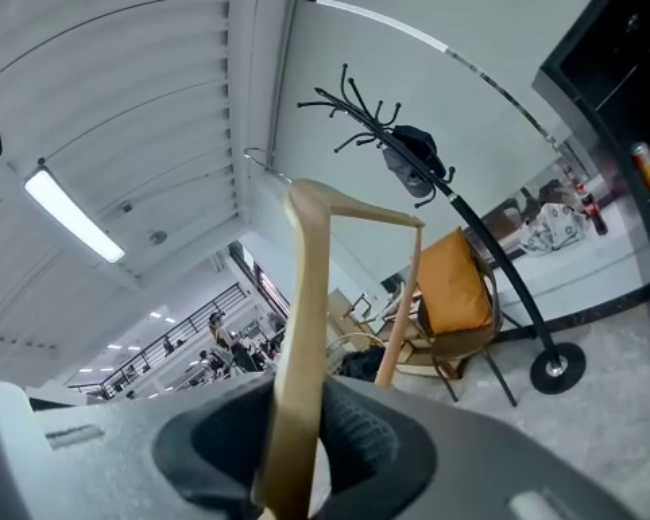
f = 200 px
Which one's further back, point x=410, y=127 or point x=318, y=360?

I think point x=410, y=127.

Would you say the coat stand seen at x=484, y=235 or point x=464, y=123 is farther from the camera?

Farther: point x=464, y=123

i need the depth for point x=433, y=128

It's roughly 1005 millimetres from the lens.

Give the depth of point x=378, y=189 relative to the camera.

Around 1505 millimetres.

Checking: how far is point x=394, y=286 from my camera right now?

The depth is 2137 millimetres.

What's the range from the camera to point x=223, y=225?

Approximately 3006 millimetres.

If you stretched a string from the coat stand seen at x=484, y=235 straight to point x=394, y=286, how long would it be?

Approximately 1500 millimetres.

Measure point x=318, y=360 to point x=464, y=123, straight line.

1324 millimetres or so.

